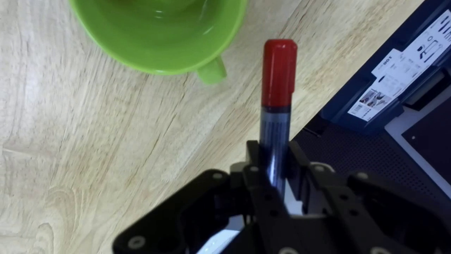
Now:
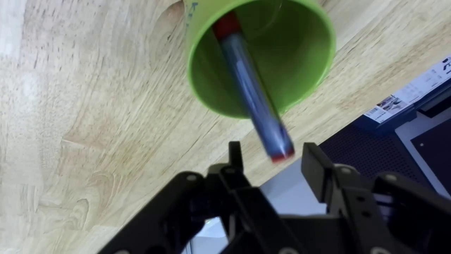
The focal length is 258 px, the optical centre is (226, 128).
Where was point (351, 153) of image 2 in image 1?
[345, 158]
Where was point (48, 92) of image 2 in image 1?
out of view
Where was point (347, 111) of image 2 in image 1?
[317, 92]
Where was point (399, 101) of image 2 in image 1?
[382, 95]
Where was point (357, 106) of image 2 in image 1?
[325, 85]
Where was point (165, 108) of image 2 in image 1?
[112, 101]
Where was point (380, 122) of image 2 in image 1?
[367, 120]
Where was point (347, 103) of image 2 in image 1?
[314, 82]
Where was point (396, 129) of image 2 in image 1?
[385, 126]
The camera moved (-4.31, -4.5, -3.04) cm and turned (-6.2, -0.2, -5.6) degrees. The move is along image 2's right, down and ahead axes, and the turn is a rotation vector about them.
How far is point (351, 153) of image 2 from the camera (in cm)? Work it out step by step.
Same point in image 1: (345, 158)
Lens distortion: small
With the camera's turn undone = (345, 158) rotated by (6.2, 0.2, 5.6) degrees = (343, 141)
Parallax in y = 141 − 153 = -12 px
Pixels from centre = 141 − 128 = 13 px
Depth = (focal length × move down − pixels from centre × move ahead) / parallax = (258 × (-4.5) − 13 × (-3.04)) / (-12) = (-1161 − (-39.52)) / (-12) = -1121.48 / (-12) = 93.5 cm
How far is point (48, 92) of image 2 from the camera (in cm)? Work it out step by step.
Same point in image 1: out of view, so can't triangulate
Depth by eye ≈ 25.7 cm
